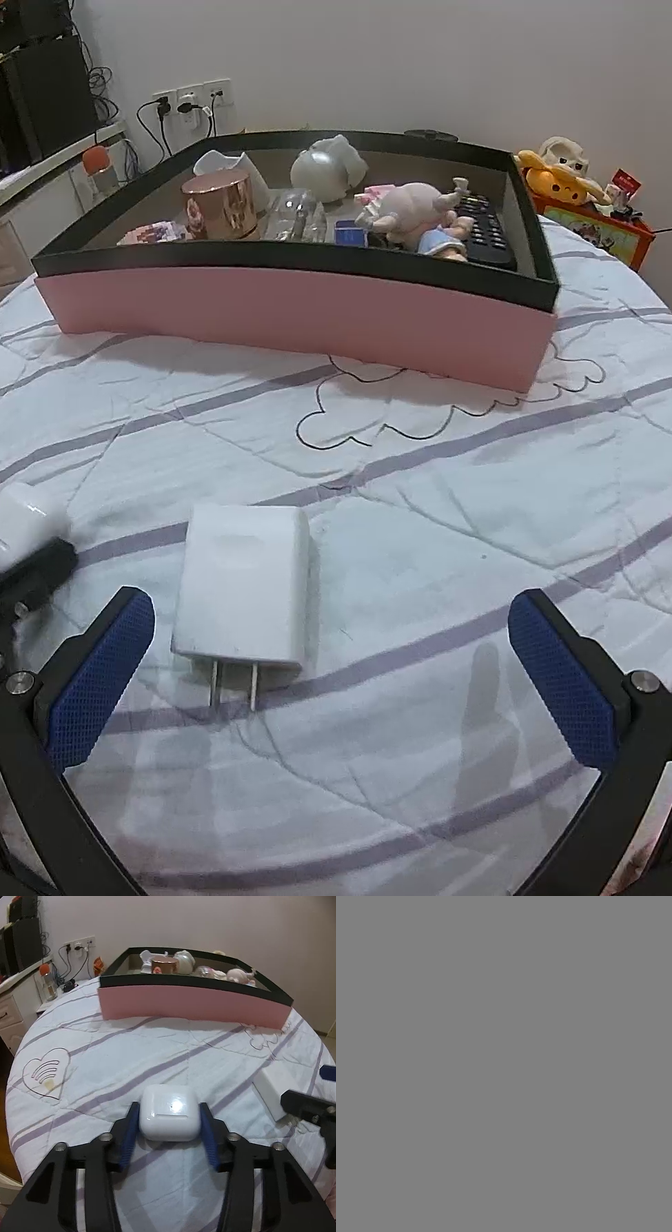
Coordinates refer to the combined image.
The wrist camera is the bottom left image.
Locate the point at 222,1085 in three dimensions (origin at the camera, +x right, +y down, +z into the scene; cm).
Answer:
(4.9, 1.9, 13.8)

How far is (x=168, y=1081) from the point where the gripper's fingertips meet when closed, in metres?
0.022

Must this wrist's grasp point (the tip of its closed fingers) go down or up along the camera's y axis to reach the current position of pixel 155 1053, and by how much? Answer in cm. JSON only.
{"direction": "up", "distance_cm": 4.7}

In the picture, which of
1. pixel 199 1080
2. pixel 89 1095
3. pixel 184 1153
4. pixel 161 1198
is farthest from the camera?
pixel 199 1080

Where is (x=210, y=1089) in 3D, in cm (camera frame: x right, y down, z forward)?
(3.7, 2.2, 13.4)

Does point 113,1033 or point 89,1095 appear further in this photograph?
point 113,1033

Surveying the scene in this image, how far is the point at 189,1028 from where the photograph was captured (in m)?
0.188

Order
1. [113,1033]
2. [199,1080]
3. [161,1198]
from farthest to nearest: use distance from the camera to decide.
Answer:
1. [113,1033]
2. [199,1080]
3. [161,1198]

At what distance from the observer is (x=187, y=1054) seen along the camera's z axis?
0.525 feet

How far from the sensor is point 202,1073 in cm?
14.5

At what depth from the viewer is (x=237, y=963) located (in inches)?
12.92

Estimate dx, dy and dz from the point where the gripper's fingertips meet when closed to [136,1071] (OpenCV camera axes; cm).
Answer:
(-2.8, -2.9, 1.0)

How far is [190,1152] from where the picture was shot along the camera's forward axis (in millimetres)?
98

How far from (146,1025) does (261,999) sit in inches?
6.33

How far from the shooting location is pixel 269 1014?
0.648 feet

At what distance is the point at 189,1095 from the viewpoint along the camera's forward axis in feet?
0.370

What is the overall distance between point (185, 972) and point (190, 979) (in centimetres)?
17.6

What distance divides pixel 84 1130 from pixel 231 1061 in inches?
5.91

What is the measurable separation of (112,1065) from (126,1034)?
0.047m

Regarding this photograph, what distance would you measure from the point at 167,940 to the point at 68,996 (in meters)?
0.991

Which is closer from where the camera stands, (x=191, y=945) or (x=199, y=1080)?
(x=199, y=1080)

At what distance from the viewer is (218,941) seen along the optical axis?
34.74 inches

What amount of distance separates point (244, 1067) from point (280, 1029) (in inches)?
5.46

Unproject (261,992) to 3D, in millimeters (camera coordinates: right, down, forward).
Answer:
(127, -97, 174)

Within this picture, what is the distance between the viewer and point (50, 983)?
720 mm

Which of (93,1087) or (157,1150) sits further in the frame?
(93,1087)

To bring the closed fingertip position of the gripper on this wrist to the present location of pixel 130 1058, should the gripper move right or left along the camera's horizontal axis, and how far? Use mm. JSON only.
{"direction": "left", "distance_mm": 36}
